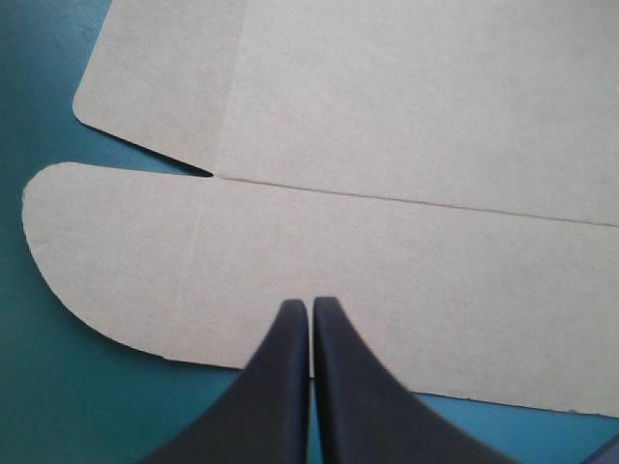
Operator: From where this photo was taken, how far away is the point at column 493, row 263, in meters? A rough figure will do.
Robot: roughly 0.25 m
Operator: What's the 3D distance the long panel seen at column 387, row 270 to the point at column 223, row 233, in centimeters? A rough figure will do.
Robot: roughly 9 cm
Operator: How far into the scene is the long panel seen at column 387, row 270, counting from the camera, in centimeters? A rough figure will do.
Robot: roughly 25 cm
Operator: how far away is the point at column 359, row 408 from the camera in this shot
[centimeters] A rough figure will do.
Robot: roughly 7 cm
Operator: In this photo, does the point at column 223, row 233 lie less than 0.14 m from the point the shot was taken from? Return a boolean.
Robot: false
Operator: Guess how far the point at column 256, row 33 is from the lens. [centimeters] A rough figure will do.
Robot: roughly 31 cm
